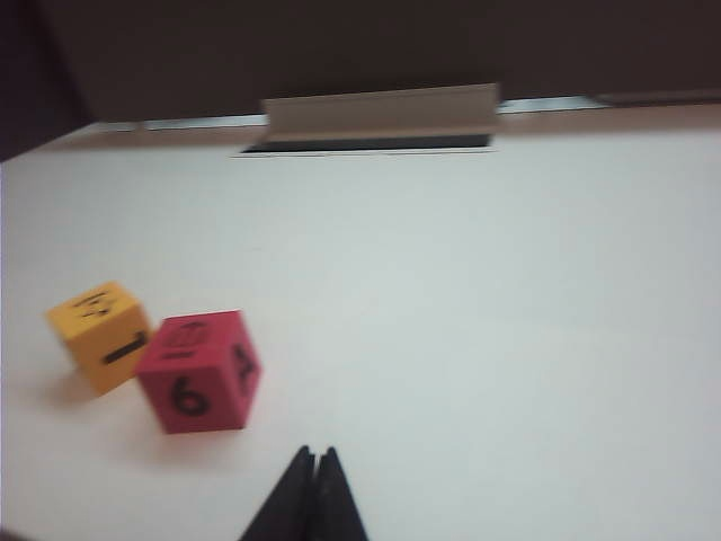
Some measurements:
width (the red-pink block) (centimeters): 8
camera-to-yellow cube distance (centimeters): 34
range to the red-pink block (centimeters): 28
